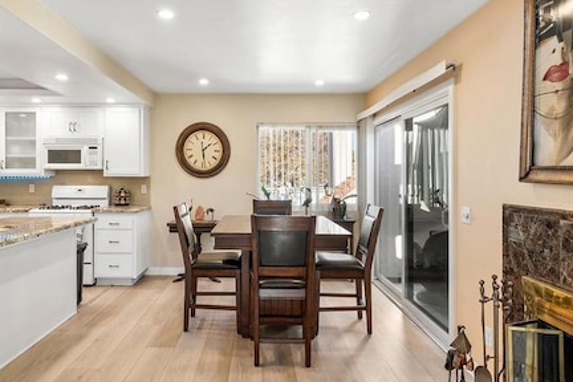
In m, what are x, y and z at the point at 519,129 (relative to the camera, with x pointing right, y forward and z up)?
(1.21, 2.40, 0.33)

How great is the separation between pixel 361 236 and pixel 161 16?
98.9 inches

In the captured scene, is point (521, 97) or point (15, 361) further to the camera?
point (15, 361)

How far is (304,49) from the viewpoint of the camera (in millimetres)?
3710

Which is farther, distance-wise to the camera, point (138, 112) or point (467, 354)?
point (138, 112)

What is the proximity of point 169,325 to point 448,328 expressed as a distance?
7.27ft

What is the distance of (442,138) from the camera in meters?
3.56

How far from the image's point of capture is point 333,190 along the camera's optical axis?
231 inches

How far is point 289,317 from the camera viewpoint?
3134 mm

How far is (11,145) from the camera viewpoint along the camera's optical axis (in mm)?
5219

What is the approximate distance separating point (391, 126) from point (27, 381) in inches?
158

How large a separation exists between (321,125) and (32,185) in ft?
12.7

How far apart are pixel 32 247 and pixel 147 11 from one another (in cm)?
188

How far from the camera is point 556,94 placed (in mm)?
2040

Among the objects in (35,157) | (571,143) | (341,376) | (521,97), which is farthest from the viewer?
(35,157)

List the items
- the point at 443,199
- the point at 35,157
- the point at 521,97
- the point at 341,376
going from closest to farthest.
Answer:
1. the point at 521,97
2. the point at 341,376
3. the point at 443,199
4. the point at 35,157

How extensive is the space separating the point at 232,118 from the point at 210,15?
287cm

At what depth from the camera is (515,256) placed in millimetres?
2302

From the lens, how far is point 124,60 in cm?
396

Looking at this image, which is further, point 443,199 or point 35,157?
point 35,157

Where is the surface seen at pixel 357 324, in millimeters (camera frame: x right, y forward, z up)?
(607, 3945, -1160)

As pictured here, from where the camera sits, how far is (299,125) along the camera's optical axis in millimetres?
5797

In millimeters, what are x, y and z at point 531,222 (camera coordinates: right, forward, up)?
(1140, 2176, -143)
